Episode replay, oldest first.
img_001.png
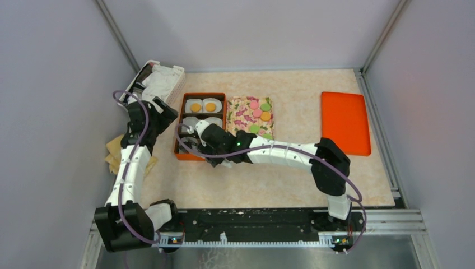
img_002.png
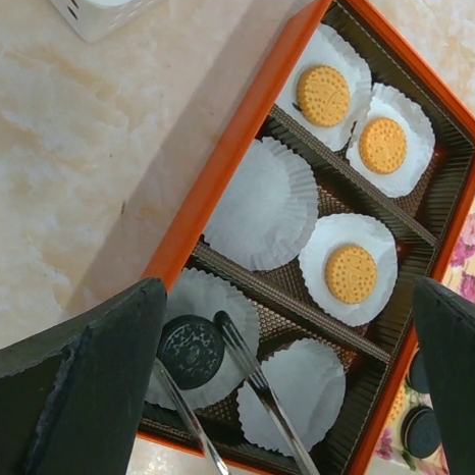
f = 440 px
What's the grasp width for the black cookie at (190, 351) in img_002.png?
About 3.8 centimetres
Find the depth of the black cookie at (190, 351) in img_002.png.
About 27.6 centimetres
